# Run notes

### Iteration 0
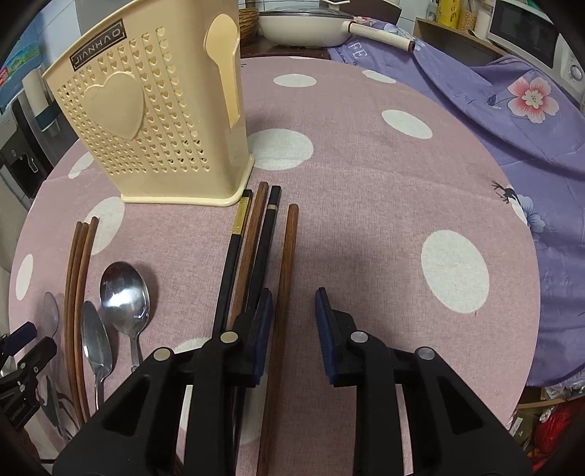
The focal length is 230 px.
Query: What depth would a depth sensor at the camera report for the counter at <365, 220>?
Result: 0.159 meters
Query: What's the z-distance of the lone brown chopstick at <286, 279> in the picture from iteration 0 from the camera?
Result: 0.134 meters
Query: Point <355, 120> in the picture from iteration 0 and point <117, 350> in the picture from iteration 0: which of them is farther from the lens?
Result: point <355, 120> in the picture from iteration 0

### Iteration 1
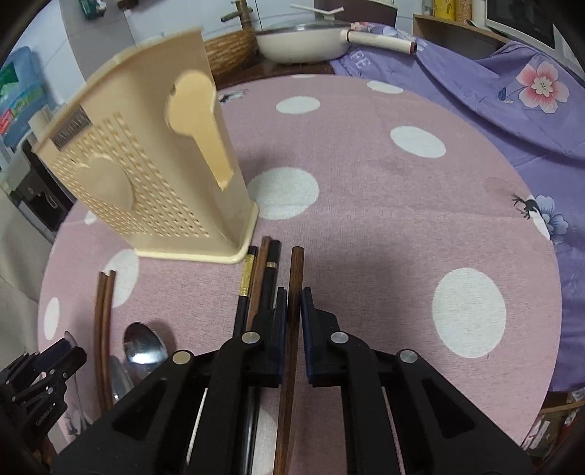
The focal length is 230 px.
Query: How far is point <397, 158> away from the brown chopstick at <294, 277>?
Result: 0.173 meters
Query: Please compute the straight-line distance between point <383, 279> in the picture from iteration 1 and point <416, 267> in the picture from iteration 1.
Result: 0.028 meters

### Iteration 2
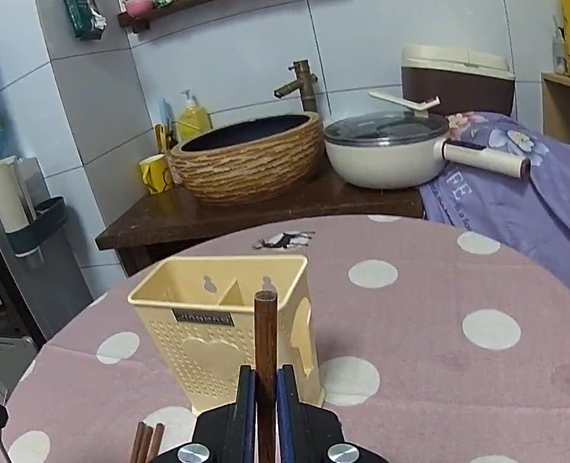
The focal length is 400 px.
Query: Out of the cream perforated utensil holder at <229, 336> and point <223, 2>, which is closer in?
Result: the cream perforated utensil holder at <229, 336>

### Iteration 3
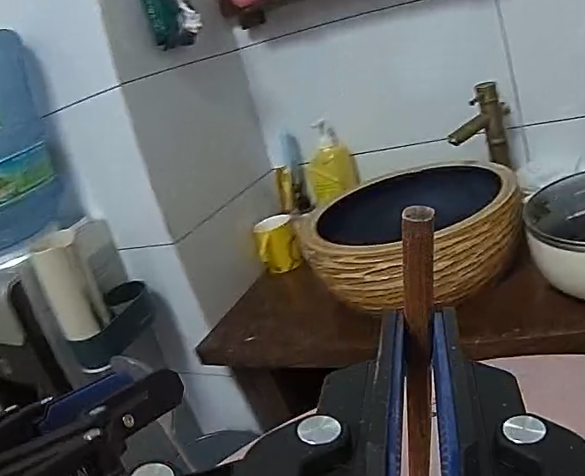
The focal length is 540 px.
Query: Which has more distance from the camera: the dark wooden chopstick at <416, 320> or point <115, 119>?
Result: point <115, 119>
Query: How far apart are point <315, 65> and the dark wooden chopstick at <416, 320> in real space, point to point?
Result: 1.108 meters
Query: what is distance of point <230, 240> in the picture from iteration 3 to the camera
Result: 1.139 meters
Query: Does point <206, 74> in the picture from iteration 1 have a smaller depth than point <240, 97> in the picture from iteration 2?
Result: yes
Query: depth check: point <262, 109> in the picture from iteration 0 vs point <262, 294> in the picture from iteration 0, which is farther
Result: point <262, 109> in the picture from iteration 0
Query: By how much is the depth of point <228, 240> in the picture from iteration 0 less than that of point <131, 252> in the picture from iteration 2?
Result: 0.910 meters
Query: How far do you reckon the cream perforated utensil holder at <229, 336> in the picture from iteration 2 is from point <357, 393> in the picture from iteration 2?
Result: 0.160 meters
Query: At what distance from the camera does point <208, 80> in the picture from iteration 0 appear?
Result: 0.087 meters
